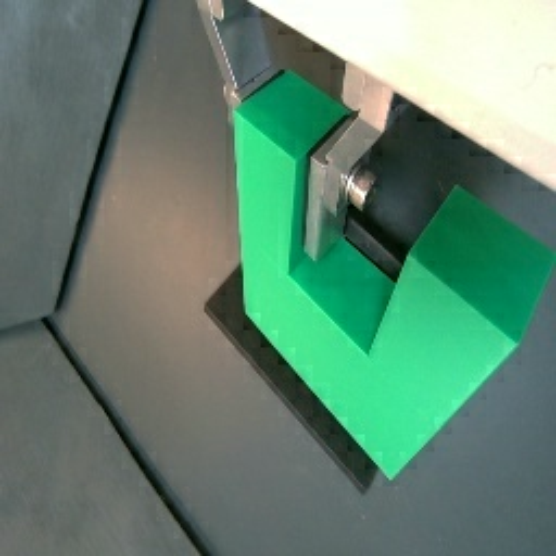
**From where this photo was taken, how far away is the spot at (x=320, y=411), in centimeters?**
~18.8 cm

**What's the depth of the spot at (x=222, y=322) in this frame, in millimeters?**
~202 mm

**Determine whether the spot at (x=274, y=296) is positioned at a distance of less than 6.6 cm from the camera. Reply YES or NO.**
NO

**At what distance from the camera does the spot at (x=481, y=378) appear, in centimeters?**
~9.2 cm

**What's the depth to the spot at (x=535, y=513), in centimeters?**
~17.7 cm

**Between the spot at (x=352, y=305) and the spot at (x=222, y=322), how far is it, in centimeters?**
~9.2 cm

